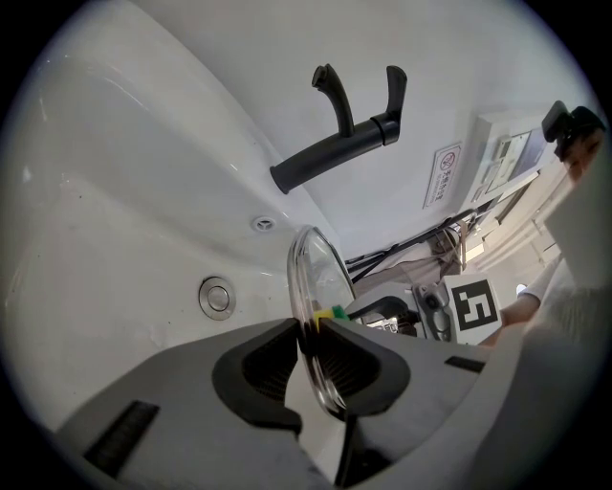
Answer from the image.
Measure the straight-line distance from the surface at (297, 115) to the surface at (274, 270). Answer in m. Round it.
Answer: 0.28m
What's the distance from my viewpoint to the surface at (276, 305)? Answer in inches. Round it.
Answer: 11in
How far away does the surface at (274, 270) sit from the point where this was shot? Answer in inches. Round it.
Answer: 11in
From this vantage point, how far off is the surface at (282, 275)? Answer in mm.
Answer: 309mm
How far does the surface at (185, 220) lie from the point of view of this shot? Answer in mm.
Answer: 135mm
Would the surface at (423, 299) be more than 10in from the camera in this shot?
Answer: No
